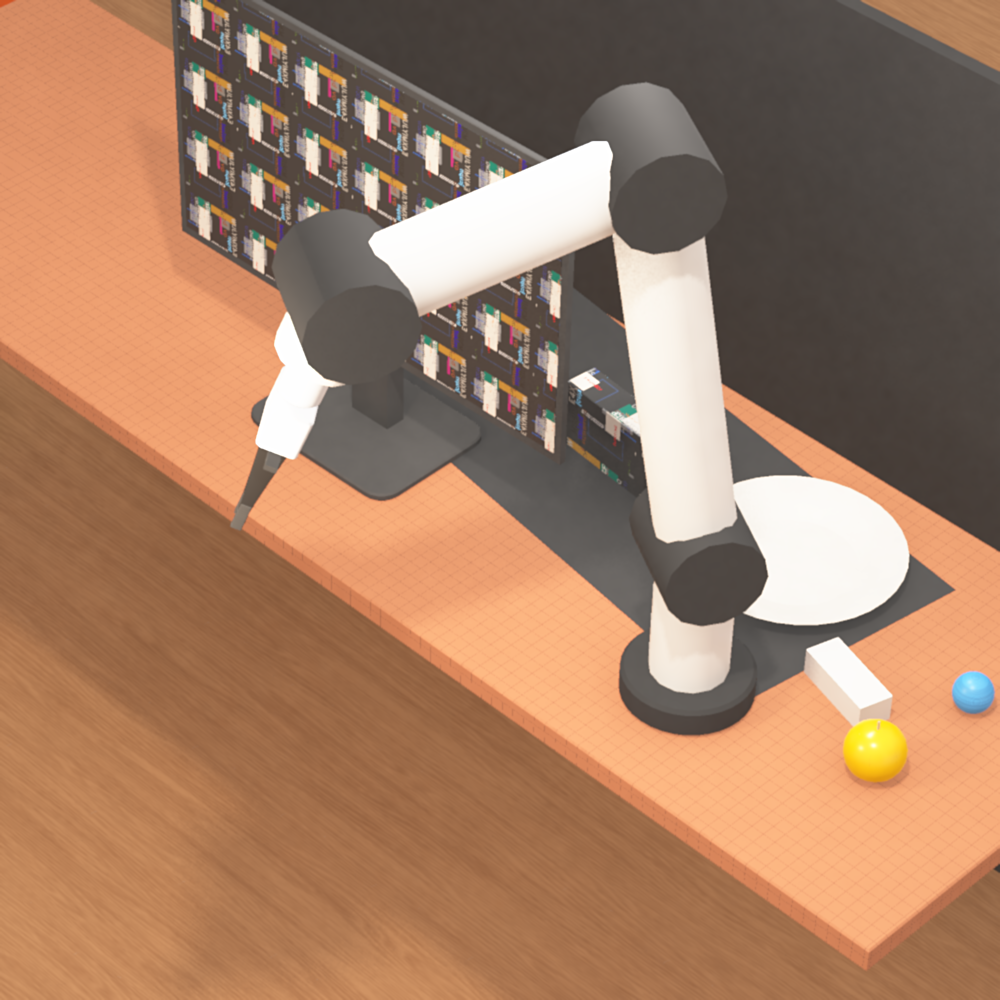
Question: I'd like the distance from the camera to the monitor @ x=391, y=162. [meters]
Answer: 3.47 m

Question: How far does the camera sit from pixel x=783, y=549 in meters?
Answer: 3.59 m

Question: Which is nearer to the camera, would you say: the plate @ x=820, y=549 or pixel x=405, y=802?
Answer: the plate @ x=820, y=549

Question: Let me know the depth of the block @ x=847, y=682. [meters]
Answer: 3.40 m

Question: Find the real distance, not the image one, between the plate @ x=820, y=549 and the monitor @ x=391, y=162. [meters]
Answer: 0.61 m

Question: How far is the ball @ x=973, y=692 from me, looking through this camera in meters?
Answer: 3.38 m

Question: Estimate the camera's range to pixel x=740, y=490. [meters]
Answer: 3.64 m

Question: is pixel x=446, y=212 closer than 1.6 m to the camera
True or false?
Answer: false

